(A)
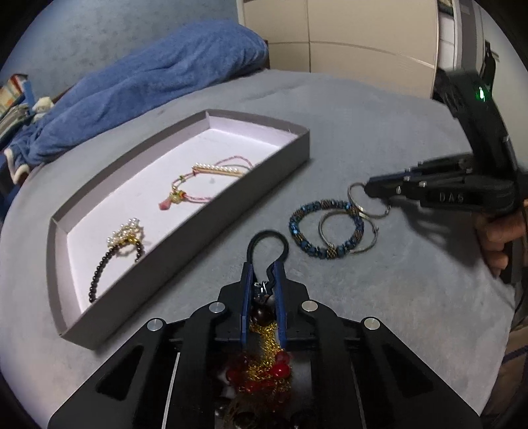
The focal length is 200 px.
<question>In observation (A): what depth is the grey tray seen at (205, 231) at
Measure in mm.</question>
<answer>141</answer>
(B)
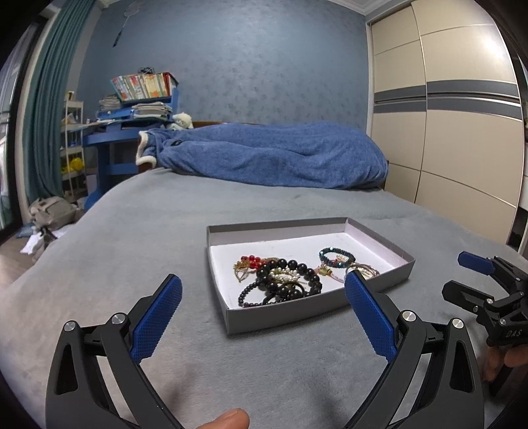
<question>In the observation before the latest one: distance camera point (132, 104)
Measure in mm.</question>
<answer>626</answer>
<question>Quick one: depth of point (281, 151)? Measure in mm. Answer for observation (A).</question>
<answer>174</answer>
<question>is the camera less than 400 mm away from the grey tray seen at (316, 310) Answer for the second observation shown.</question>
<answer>yes</answer>
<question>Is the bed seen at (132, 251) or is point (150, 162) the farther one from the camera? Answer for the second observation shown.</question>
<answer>point (150, 162)</answer>
